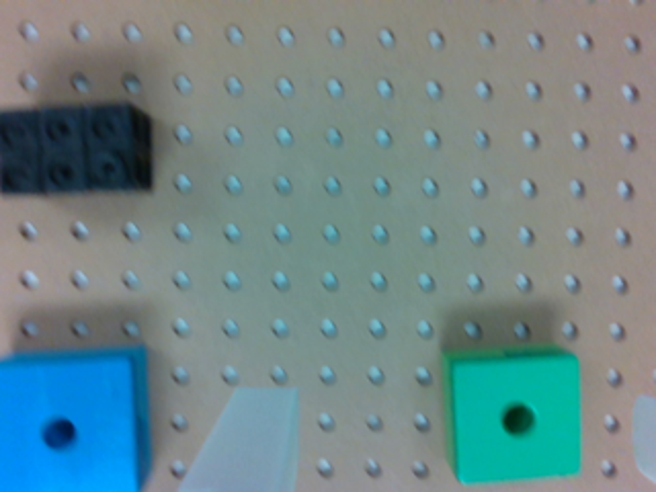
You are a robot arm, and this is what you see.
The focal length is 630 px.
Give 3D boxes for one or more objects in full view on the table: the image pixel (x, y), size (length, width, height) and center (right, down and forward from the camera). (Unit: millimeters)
1. black toy brick: [117, 136], [36, 22, 42], [-96, -45, 297] mm
2. green cube: [511, 415], [62, 60, 32], [88, 81, 317] mm

